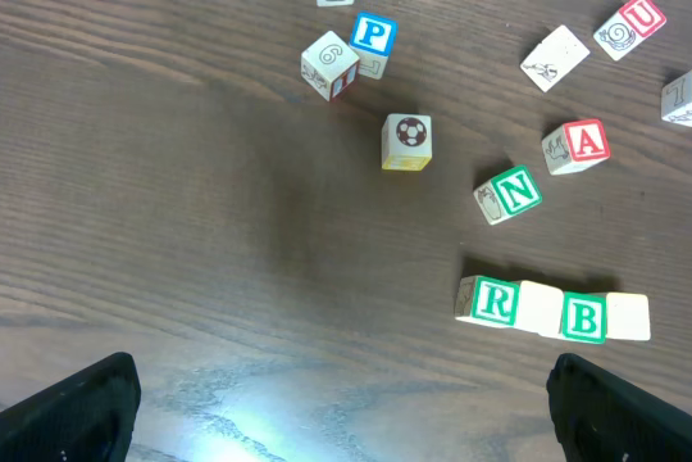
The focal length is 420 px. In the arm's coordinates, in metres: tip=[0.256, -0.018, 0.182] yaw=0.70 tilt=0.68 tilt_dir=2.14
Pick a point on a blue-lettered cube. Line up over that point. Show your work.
Blue-lettered cube: at (376, 30)
Going straight down, the gripper lands at: (308, 341)
Gap right in the image ≈ 0.041 m
Gap up in the image ≈ 0.216 m
Image right, in the arm's axes = (cos(yaw), sin(yaw)) = (cos(0.70), sin(0.70)) = (0.765, 0.644)
Image up, in the arm's axes = (-sin(yaw), cos(yaw)) = (-0.644, 0.765)
Move = gap right * image right + gap up * image up = 0.041 * (0.765, 0.644) + 0.216 * (-0.644, 0.765) = (-0.108, 0.192) m
Goal = tip + move = (0.256, -0.018) + (-0.108, 0.192) = (0.148, 0.174) m
Distance to move = sqrt((-0.108)^2 + 0.192^2) = 0.220 m
Lined up already (within 0.02 m)? 0.220 >= 0.02, so no
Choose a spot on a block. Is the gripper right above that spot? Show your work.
Block: at (560, 51)
Going straight down, the gripper lands at: (308, 341)
Gap right in the image ≈ 0.180 m
Gap up in the image ≈ 0.211 m
Image right, in the arm's axes = (cos(yaw), sin(yaw)) = (cos(0.70), sin(0.70)) = (0.765, 0.644)
Image up, in the arm's axes = (-sin(yaw), cos(yaw)) = (-0.644, 0.765)
Move = gap right * image right + gap up * image up = 0.180 * (0.765, 0.644) + 0.211 * (-0.644, 0.765) = (0.002, 0.277) m
Goal = tip + move = (0.256, -0.018) + (0.002, 0.277) = (0.258, 0.259) m
Distance to move = sqrt(0.002^2 + 0.277^2) = 0.277 m
Lined up (within 0.02 m)? 0.277 >= 0.02, so no
